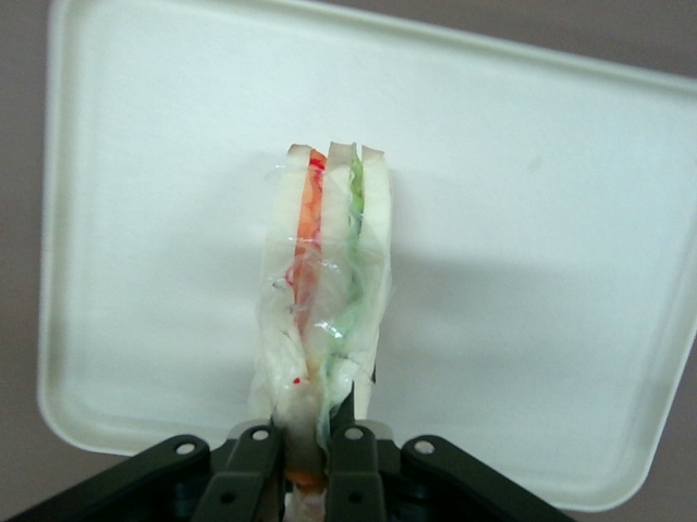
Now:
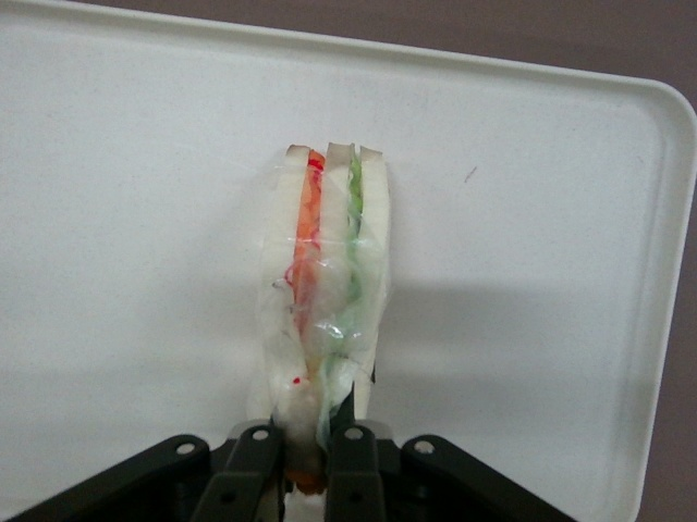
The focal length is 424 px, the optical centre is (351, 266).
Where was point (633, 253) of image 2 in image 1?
[676, 255]
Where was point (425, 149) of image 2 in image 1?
[499, 143]
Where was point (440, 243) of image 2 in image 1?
[502, 230]
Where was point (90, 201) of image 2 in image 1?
[196, 165]
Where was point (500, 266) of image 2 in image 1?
[553, 256]
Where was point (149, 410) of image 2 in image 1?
[231, 353]
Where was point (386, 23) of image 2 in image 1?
[478, 20]
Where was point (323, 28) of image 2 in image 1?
[420, 21]
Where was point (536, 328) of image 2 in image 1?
[577, 314]
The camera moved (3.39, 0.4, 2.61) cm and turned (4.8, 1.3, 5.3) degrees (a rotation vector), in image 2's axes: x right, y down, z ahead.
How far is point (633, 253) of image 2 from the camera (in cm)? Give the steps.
In image 1: (676, 255)
Lens distortion: small
Without the rotation = (676, 255) rotated by (-4.8, -1.3, -5.3) degrees = (660, 261)
Parallax in x = 660 - 633 = 27 px
Pixels from centre = 660 - 351 = 309 px
Depth = (focal length × move right - pixels from centre × move ahead) / parallax = (424 × 3.39 - 309 × 2.61) / 27 = (1437.36 - 806.49) / 27 = 630.87 / 27 = 23.4 cm
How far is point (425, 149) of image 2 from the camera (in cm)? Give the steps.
In image 1: (499, 143)
Lens distortion: small
Without the rotation = (499, 143) rotated by (-4.8, -1.3, -5.3) degrees = (475, 169)
Parallax in x = 475 - 425 = 50 px
Pixels from centre = 475 - 351 = 124 px
Depth = (focal length × move right - pixels from centre × move ahead) / parallax = (424 × 3.39 - 124 × 2.61) / 50 = (1437.36 - 323.64) / 50 = 1113.72 / 50 = 22.3 cm
